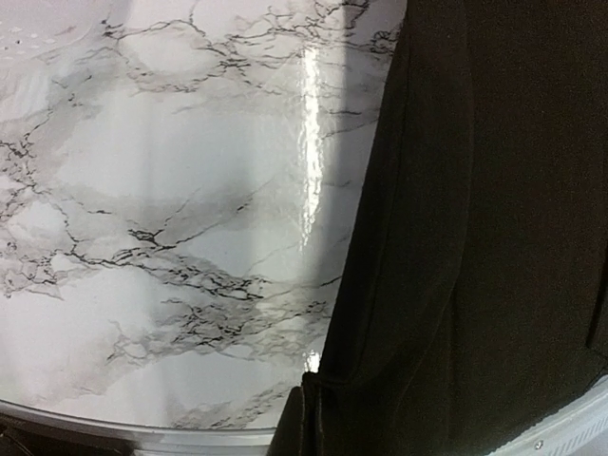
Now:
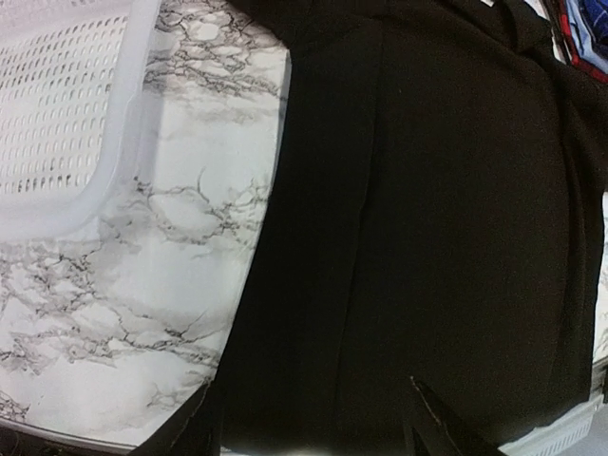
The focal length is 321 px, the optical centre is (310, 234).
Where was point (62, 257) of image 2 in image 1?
[1, 144]
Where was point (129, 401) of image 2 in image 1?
[83, 352]
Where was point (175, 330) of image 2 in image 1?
[145, 229]
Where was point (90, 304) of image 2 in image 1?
[29, 204]
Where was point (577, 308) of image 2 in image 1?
out of view
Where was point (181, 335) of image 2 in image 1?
[155, 238]
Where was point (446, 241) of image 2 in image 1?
[537, 112]
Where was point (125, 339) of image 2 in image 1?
[73, 252]
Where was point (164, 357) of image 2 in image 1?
[129, 277]
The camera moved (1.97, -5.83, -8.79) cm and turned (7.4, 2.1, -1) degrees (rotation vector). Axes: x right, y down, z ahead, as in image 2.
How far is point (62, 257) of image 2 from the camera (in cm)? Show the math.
Same point in image 1: (1, 144)
Lens distortion: too large to triangulate
Estimated depth: about 20.6 cm
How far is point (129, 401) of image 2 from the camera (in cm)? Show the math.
Same point in image 1: (83, 352)
Lens distortion: too large to triangulate
Estimated depth: about 20.8 cm
